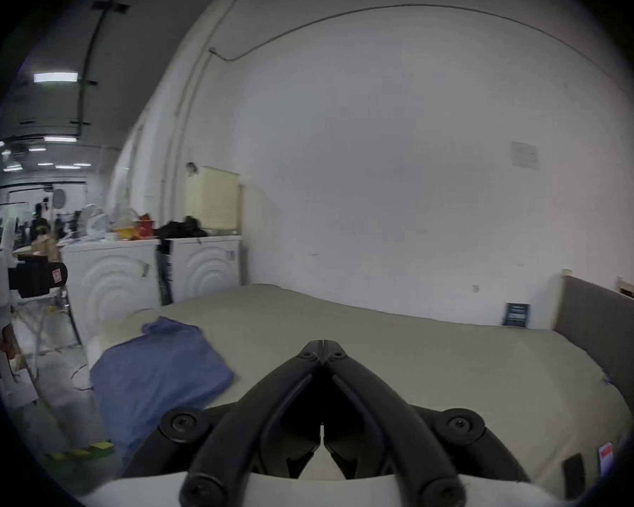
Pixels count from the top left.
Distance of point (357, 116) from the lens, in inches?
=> 42.1 inches.
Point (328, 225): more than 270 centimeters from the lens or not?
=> No.
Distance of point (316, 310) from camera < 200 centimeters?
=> Yes.
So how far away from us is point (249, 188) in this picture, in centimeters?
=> 153.5 centimeters.
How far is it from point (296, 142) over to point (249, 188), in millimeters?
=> 539 millimeters.
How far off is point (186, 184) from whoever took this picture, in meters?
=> 1.266 meters.
